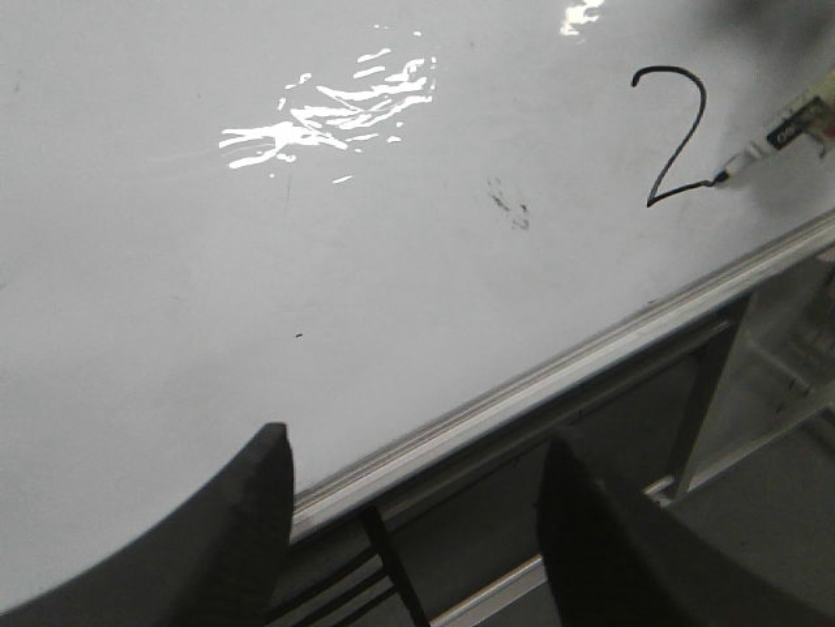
1. Where should a highlight box go to cover the marker near (810, 116), left or right?
A) left
B) right
B) right
2. Suppose a robot drags the marker near (810, 116) a little to the right. Relative to the image, is that away from the centre or toward the centre?
A) toward the centre
B) away from the centre
B) away from the centre
